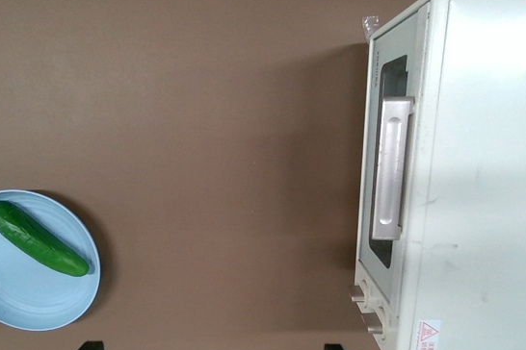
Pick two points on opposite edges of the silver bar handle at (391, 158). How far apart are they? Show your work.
Physical span: about 13.1 cm
Opposite edges: (383, 239), (398, 98)
Span in pixels = sqrt((398 - 383)^2 + (239 - 98)^2) = 142 px
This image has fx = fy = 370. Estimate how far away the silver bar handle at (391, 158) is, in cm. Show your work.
Depth = focal length * physical span / span in pixels = 370 * 13.1 / 142 = 34.1 cm
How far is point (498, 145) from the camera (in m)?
0.315
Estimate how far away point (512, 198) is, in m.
0.327
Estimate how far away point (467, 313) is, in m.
0.359
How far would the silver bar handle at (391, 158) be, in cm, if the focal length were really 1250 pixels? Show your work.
Depth = focal length * physical span / span in pixels = 1250 * 13.1 / 142 = 115.3 cm
